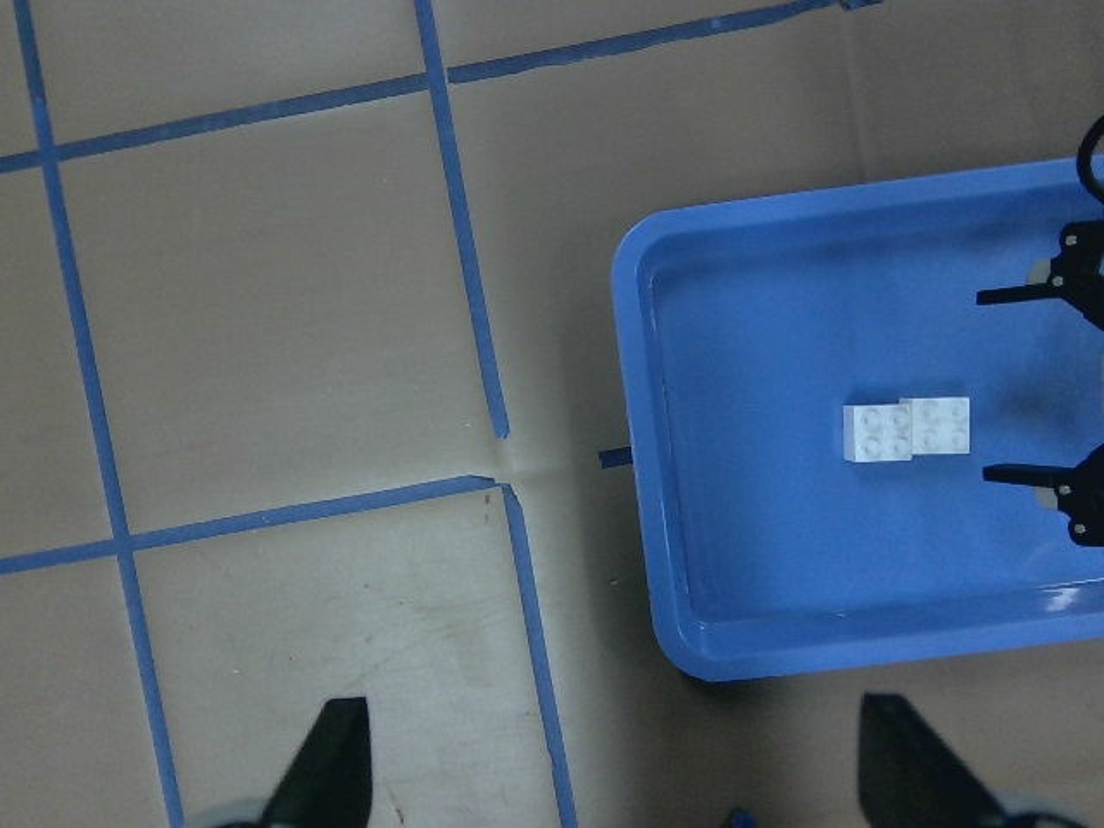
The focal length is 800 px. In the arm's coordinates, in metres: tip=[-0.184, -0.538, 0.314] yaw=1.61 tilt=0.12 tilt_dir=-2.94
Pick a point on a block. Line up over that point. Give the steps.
Block: pixel (875, 430)
Going straight down, the gripper lands at: (592, 514)
Error right in the image ~ 0.160 m
Error up in the image ~ 0.048 m
Image right, in the arm's axes = (cos(yaw), sin(yaw)) = (cos(1.61), sin(1.61)) = (-0.039, 0.999)
Image up, in the arm's axes = (-sin(yaw), cos(yaw)) = (-0.999, -0.039)
Move = error right * image right + error up * image up = 0.160 * (-0.039, 0.999) + 0.048 * (-0.999, -0.039) = (-0.054, 0.158) m
Target = tip + move = (-0.184, -0.538) + (-0.054, 0.158) = (-0.238, -0.380) m
Distance to move = sqrt((-0.054)**2 + 0.158**2) = 0.167 m
Lined up already (within 0.02 m)? 0.167 >= 0.02, so no
